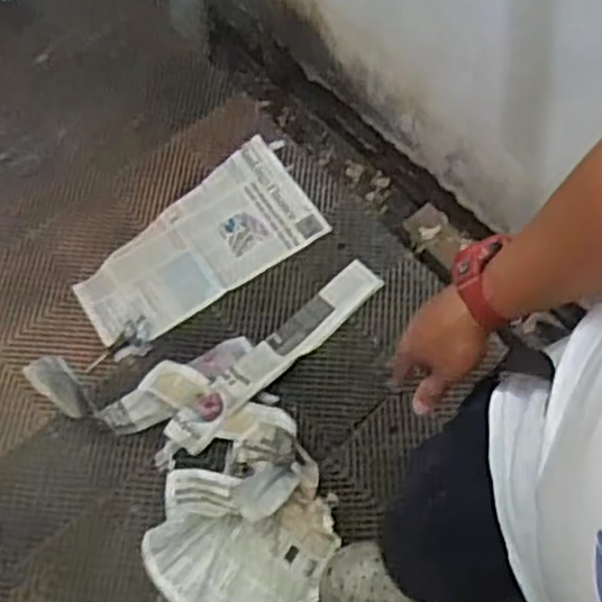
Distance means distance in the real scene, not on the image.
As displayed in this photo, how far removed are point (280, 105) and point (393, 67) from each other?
2.289ft

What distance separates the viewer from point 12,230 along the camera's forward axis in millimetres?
1780

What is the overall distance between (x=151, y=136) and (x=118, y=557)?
37.12 inches

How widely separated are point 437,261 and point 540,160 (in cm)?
48.5

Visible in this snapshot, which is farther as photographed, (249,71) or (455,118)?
(249,71)

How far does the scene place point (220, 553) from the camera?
55.34 inches

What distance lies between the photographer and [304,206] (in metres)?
1.754

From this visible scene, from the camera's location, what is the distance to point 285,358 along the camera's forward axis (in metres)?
1.580

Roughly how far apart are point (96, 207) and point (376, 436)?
860mm

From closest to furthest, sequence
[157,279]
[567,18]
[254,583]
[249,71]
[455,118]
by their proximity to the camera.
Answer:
[567,18], [254,583], [455,118], [157,279], [249,71]

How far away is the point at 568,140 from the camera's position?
1325 millimetres

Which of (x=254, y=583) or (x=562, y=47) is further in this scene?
(x=254, y=583)

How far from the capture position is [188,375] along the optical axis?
1.539 meters

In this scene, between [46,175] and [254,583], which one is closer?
[254,583]

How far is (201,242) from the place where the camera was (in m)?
1.730

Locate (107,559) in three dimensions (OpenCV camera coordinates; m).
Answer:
(-0.358, 0.477, 1.471)

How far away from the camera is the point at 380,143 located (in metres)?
1.999

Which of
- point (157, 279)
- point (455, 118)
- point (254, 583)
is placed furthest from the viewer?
point (157, 279)

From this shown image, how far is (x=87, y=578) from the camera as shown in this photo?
145.7cm

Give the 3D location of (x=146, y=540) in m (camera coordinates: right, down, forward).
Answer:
(-0.282, 0.437, 1.450)

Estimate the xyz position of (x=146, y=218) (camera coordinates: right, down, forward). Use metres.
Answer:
(-0.373, -0.201, 1.873)

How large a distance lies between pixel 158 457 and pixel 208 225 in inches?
20.72

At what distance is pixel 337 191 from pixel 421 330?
119.2 centimetres
